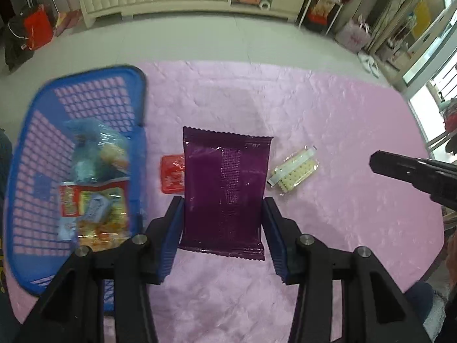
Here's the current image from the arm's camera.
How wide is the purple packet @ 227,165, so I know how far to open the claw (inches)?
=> 1.7 inches
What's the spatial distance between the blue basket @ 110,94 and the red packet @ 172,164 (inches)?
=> 5.2 inches
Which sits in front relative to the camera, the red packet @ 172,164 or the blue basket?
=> The blue basket
